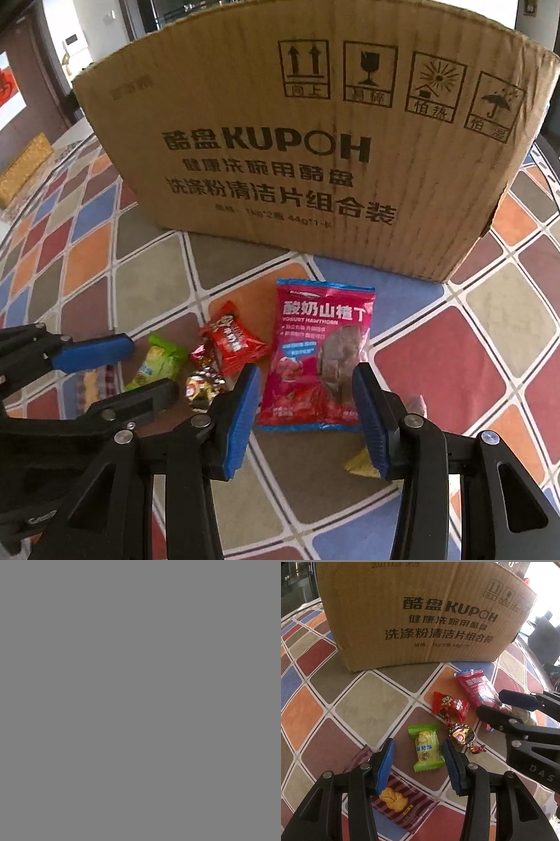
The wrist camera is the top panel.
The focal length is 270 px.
Is the yellow wrapper at (362, 462) nearer the camera than the red hawthorn bag at (321, 359), or is it the reverse?
1) the red hawthorn bag 2) the yellow wrapper
2
Can you estimate how far the spot at (85, 368) is from the yellow wrapper at (362, 462)?
1) 9.3 cm 2) 27.4 cm 3) 15.9 cm
3
The spot at (330, 499) closer than the spot at (85, 368)?
1) No 2) Yes
2
From this vantage point, how far off is the spot at (450, 310)?
1) 5.9 cm 2) 21.9 cm 3) 9.1 cm 4) 14.1 cm
4
How long would a straight line from the spot at (162, 484) to the red hawthorn bag at (321, 359) be?
1) 12.2 cm 2) 23.9 cm
1
Check whether the distance from the camera to the spot at (390, 440) exceeds 2.9 cm.
1) Yes 2) No
1
Tell me whether the spot at (162, 484) is closer to the camera than the spot at (182, 279).
1) Yes 2) No
1
How far from the spot at (450, 310) is the spot at (360, 317)?
1) 6.2 cm 2) 8.9 cm
1
